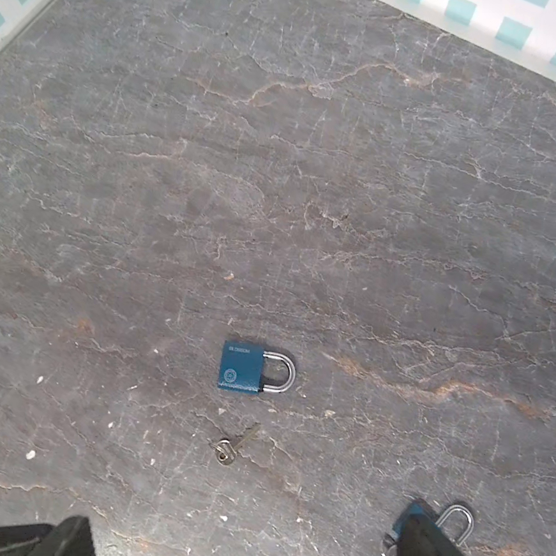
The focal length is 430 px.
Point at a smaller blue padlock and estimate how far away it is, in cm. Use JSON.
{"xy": [242, 360], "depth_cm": 35.4}
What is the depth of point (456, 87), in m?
0.424
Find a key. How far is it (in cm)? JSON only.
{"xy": [225, 449], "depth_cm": 34.7}
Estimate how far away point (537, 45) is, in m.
0.443
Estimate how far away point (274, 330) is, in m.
0.374
